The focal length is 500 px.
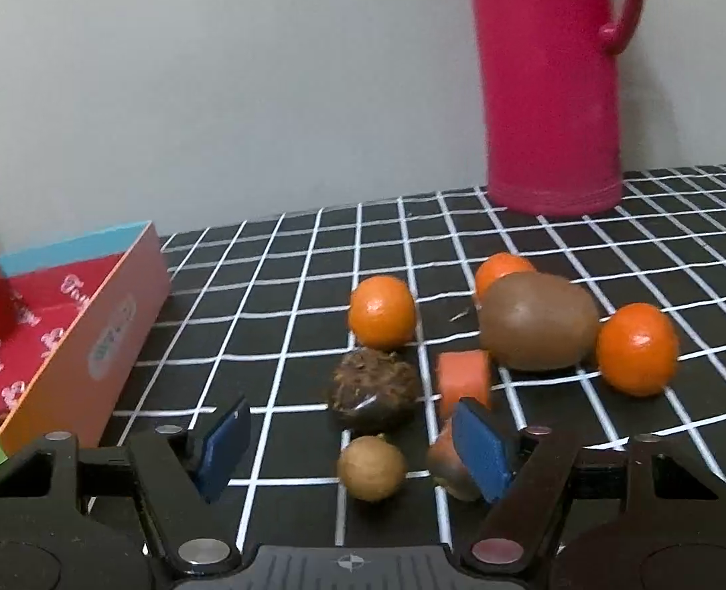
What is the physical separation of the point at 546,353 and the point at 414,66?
35.1 centimetres

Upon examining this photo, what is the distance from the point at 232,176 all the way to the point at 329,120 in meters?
0.120

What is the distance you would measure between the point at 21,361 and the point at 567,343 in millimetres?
357

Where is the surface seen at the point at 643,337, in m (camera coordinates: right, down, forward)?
(0.121, 0.019, 0.192)

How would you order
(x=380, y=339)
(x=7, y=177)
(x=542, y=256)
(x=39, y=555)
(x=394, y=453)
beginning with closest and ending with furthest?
(x=39, y=555), (x=394, y=453), (x=380, y=339), (x=542, y=256), (x=7, y=177)

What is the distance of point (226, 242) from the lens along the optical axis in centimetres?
45.1

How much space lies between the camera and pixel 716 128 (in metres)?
0.471

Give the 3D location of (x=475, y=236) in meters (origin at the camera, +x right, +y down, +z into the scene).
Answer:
(0.089, -0.046, 0.388)

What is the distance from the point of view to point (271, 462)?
210 mm

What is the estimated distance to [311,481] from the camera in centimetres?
19.8

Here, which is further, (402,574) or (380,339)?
(380,339)

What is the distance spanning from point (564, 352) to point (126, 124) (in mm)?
492

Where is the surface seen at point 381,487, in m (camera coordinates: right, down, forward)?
(0.007, 0.070, 0.173)

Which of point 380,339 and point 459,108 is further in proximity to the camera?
point 459,108

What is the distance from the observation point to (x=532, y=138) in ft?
1.258

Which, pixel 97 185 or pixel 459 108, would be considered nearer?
pixel 459 108

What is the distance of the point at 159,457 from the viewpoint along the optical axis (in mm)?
87

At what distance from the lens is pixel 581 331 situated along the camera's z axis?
214 mm

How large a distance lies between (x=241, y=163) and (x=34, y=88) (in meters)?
0.282

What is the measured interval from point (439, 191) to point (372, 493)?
0.368 meters

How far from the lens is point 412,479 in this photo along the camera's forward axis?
0.193 m

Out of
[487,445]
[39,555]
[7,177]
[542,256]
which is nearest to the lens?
[39,555]

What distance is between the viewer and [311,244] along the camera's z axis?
41.9 centimetres
